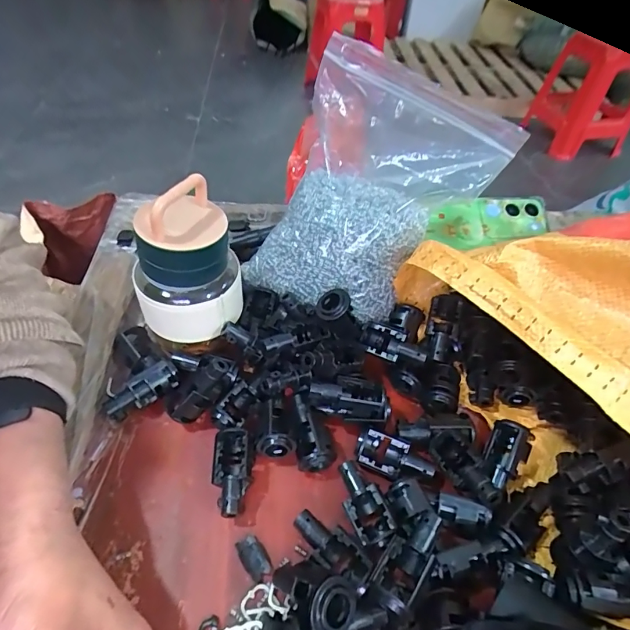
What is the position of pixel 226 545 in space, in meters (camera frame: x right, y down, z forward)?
(-0.054, 0.141, 0.255)

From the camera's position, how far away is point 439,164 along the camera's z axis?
33.6cm

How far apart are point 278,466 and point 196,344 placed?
113mm

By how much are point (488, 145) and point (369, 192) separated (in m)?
0.099

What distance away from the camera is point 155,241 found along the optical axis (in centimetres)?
26.2

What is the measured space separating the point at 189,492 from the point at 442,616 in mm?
166

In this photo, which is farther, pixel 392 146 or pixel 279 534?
pixel 392 146

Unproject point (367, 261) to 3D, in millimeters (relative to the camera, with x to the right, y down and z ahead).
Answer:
(40, -41, 319)

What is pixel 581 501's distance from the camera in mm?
261

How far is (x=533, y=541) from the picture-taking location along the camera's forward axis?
0.258 metres

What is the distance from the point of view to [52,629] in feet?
0.547

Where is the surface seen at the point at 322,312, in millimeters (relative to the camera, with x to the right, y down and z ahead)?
(6, -2, 300)

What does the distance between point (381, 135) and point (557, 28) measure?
213.9 cm

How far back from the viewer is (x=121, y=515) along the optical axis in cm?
26.3

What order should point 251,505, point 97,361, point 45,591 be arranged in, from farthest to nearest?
point 97,361, point 251,505, point 45,591

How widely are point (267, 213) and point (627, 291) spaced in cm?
30.8

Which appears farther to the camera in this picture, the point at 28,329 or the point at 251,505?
the point at 251,505

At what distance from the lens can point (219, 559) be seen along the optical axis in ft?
0.819

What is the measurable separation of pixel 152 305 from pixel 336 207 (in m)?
0.154

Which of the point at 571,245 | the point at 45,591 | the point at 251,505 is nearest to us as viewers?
the point at 45,591

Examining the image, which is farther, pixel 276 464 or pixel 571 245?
pixel 276 464

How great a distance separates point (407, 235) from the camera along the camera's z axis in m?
0.320

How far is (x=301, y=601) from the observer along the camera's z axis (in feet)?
0.736
